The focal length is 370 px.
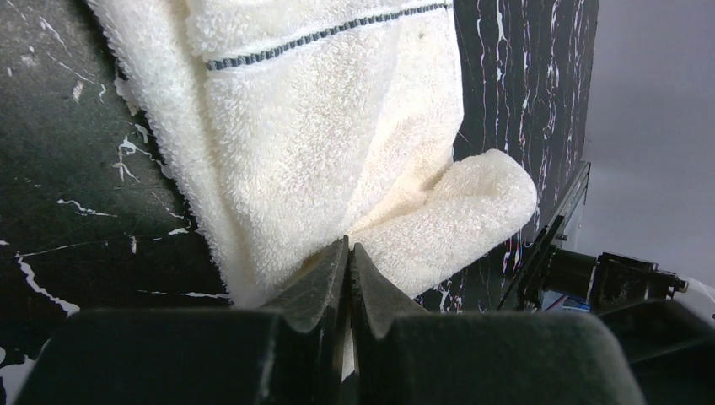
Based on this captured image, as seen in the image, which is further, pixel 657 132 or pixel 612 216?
pixel 612 216

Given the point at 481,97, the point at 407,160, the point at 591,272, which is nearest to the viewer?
the point at 407,160

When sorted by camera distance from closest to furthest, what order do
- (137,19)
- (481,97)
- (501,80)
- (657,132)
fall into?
(137,19) → (481,97) → (501,80) → (657,132)

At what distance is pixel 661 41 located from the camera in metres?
0.538

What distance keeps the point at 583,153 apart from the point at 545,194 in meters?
0.282

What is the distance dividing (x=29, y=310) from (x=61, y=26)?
0.066 m

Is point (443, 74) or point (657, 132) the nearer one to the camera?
point (443, 74)

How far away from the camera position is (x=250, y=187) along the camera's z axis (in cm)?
10.8

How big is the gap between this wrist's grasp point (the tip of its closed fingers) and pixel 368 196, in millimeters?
25

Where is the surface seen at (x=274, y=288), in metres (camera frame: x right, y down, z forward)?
(-0.025, 0.028, 0.121)

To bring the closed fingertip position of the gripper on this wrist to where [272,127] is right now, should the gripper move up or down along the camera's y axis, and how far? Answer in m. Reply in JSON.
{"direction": "up", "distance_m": 0.042}

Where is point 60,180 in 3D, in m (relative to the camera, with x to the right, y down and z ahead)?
(-0.070, -0.006, 0.086)

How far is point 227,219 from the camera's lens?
109mm

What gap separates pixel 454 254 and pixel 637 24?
61.8 cm

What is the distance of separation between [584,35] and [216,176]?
1.913ft

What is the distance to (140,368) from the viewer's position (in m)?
0.031

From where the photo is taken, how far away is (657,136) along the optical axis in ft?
1.963

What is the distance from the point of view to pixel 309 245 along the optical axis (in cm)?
12.8

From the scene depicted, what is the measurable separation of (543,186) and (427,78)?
1.182 feet

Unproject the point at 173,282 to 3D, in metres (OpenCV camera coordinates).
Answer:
(-0.055, 0.024, 0.112)

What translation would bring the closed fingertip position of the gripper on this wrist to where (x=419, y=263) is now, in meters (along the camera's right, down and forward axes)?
(0.031, 0.006, 0.007)

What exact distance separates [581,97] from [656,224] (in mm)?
310

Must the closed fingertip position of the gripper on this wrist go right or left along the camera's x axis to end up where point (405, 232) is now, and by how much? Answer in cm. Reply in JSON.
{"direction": "right", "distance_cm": 2.5}

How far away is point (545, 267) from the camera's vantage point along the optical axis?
1.623ft

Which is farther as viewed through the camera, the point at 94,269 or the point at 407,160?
the point at 407,160

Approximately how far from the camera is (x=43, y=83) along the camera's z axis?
0.081m

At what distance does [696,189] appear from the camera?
0.605 metres
